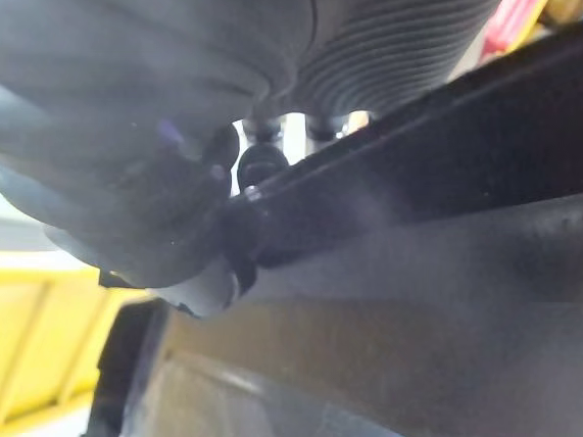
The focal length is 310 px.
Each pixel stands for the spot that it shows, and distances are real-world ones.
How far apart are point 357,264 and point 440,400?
3.0 centimetres

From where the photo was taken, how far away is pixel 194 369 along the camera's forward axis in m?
0.102

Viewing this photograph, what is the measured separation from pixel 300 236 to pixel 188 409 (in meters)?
0.080

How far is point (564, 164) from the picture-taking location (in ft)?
0.156

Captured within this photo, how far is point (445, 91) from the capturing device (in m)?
0.046

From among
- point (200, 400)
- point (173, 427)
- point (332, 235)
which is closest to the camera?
point (332, 235)

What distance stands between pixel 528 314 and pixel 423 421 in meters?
0.030

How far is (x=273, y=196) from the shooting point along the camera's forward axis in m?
0.064

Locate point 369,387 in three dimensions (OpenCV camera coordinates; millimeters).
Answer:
(18, 38, 69)

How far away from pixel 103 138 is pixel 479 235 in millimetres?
60

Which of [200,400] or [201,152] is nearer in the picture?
[201,152]

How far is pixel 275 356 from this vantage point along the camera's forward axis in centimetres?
8.3

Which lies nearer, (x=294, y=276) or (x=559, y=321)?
(x=559, y=321)

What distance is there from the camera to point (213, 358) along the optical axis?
96mm

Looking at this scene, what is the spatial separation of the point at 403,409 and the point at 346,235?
39 mm

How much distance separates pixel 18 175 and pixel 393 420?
3.21 inches

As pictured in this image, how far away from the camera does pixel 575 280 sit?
4.9cm

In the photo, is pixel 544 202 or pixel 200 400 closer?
pixel 544 202

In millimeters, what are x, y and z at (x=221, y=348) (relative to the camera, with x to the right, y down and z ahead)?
(-22, 41, 95)

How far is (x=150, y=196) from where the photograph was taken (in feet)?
0.147

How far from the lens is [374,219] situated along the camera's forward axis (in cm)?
6.2

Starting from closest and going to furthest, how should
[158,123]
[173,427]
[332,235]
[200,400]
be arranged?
[158,123], [332,235], [200,400], [173,427]

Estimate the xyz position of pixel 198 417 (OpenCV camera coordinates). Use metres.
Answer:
(-0.031, 0.067, 0.099)
